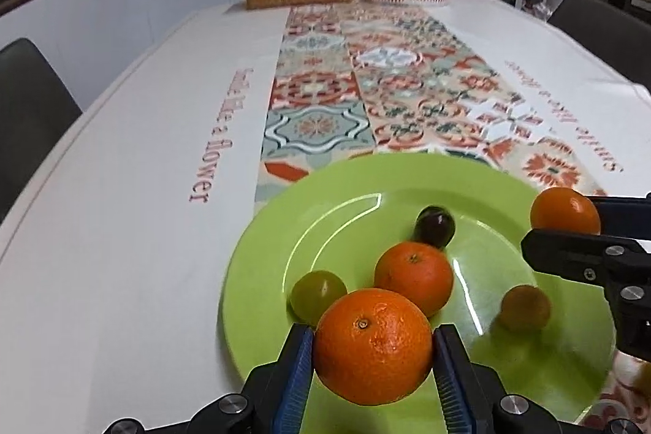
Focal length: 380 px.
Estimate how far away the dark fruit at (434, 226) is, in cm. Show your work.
Actual size ≈ 2.5 cm
Edge pixels: (415, 220), (454, 233)
Size in the image = sqrt((454 - 415)^2 + (233 - 220)^2) = 41 px
Depth = focal length * actual size / size in the image = 380 * 2.5 / 41 = 23.2 cm
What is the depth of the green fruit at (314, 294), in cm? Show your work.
Actual size ≈ 3.0 cm
Edge pixels: (293, 317), (334, 274)
Size in the image = sqrt((334 - 293)^2 + (317 - 274)^2) = 59 px
Depth = focal length * actual size / size in the image = 380 * 3.0 / 59 = 19.3 cm
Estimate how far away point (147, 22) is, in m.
1.36
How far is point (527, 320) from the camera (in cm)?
17.6
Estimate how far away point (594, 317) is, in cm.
18.0
